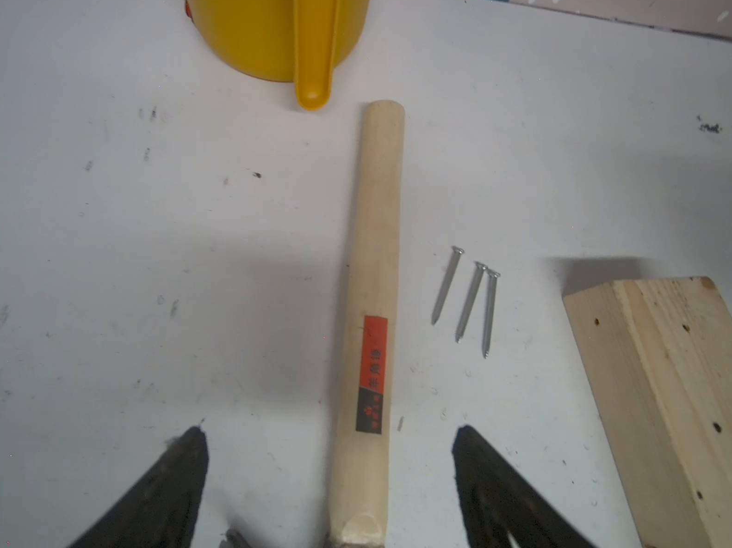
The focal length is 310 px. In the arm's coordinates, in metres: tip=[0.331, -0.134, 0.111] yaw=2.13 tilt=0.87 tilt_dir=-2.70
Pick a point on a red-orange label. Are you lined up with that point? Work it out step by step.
Red-orange label: pixel (371, 392)
Going straight down, the gripper lands at: (304, 421)
Gap right in the image ≈ 0.035 m
Gap up in the image ≈ 0.015 m
Image right, in the arm's axes = (cos(yaw), sin(yaw)) = (cos(2.13), sin(2.13)) = (-0.531, 0.848)
Image up, in the arm's axes = (-sin(yaw), cos(yaw)) = (-0.848, -0.531)
Move = gap right × image right + gap up × image up = 0.035 × (-0.531, 0.848) + 0.015 × (-0.848, -0.531) = (-0.031, 0.022) m
Goal = tip + move = (0.331, -0.134) + (-0.031, 0.022) = (0.300, -0.112) m
Length of the move = √((-0.031)² + 0.022²) = 0.038 m
Lined up (within 0.02 m)? 0.038 ≥ 0.02, so no
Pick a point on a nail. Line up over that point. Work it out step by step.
Nail: pixel (457, 250)
Going straight down, the gripper lands at: (304, 421)
Gap right in the image ≈ 0.113 m
Gap up in the image ≈ 0.111 m
Image right, in the arm's axes = (cos(yaw), sin(yaw)) = (cos(2.13), sin(2.13)) = (-0.531, 0.848)
Image up, in the arm's axes = (-sin(yaw), cos(yaw)) = (-0.848, -0.531)
Move = gap right × image right + gap up × image up = 0.113 × (-0.531, 0.848) + 0.111 × (-0.848, -0.531) = (-0.154, 0.037) m
Goal = tip + move = (0.331, -0.134) + (-0.154, 0.037) = (0.177, -0.097) m
Length of the move = √((-0.154)² + 0.037²) = 0.158 m
Already lined up (within 0.02 m)? 0.158 ≥ 0.02, so no
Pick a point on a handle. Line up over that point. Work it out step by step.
Handle: pixel (358, 483)
Going straight down, the gripper lands at: (304, 421)
Gap right in the image ≈ 0.027 m
Gap up in the image ≈ -0.026 m
Image right, in the arm's axes = (cos(yaw), sin(yaw)) = (cos(2.13), sin(2.13)) = (-0.531, 0.848)
Image up, in the arm's axes = (-sin(yaw), cos(yaw)) = (-0.848, -0.531)
Move = gap right × image right + gap up × image up = 0.027 × (-0.531, 0.848) + (-0.026) × (-0.848, -0.531) = (0.008, 0.037) m
Goal = tip + move = (0.331, -0.134) + (0.008, 0.037) = (0.339, -0.097) m
Length of the move = √(0.008² + 0.037²) = 0.038 m
Already lined up (within 0.02 m)? 0.038 ≥ 0.02, so no
